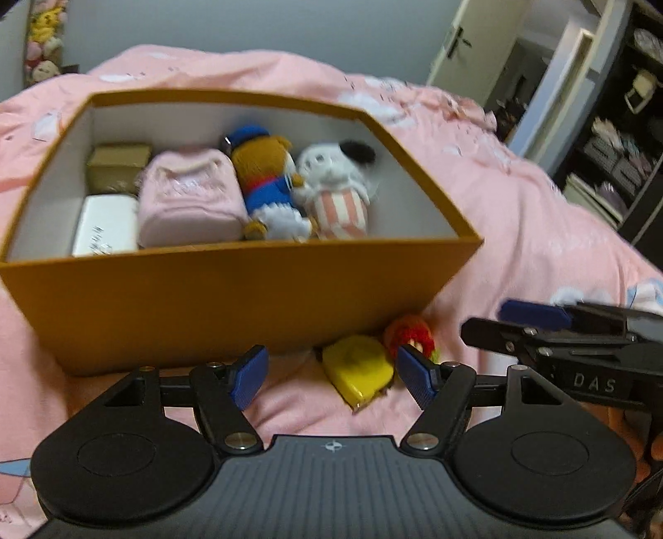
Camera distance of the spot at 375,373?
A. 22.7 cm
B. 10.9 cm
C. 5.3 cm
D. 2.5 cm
A
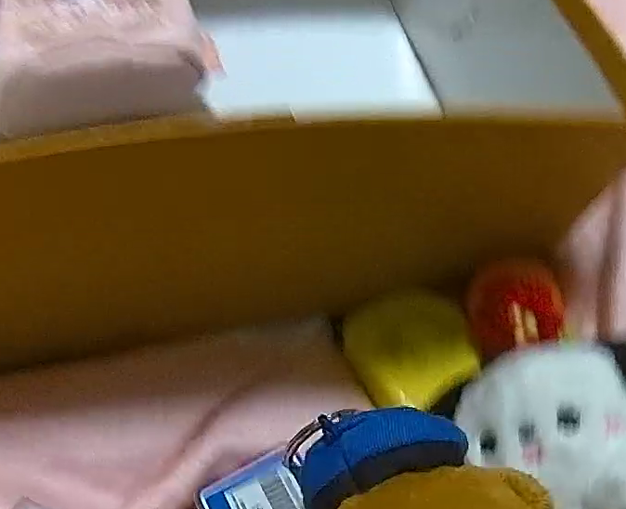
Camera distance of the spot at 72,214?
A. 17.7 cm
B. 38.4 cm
A
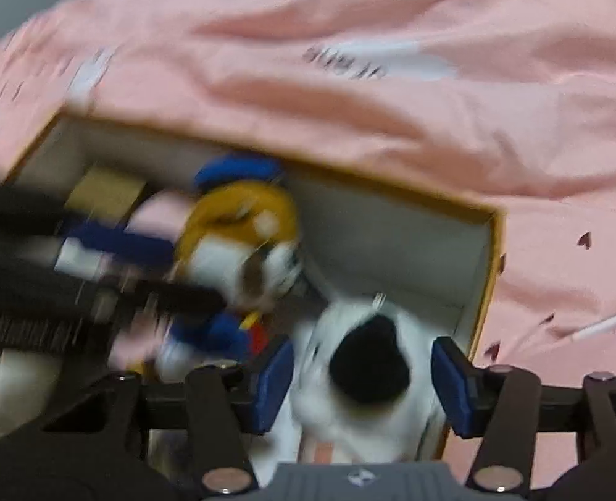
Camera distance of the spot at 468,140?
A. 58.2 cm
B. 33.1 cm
B
